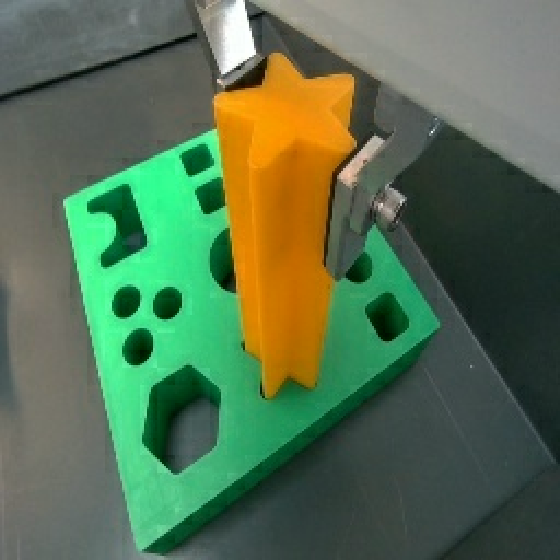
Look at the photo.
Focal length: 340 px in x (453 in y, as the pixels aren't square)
From the look of it, the board seen at [263, 471] is 233 mm from the camera.
From the lens, point [508, 79] is about 63 mm away.
From the look of it, point [276, 222] is 128 mm from the camera.
Point [491, 327] and point [276, 222] are 244 mm apart.
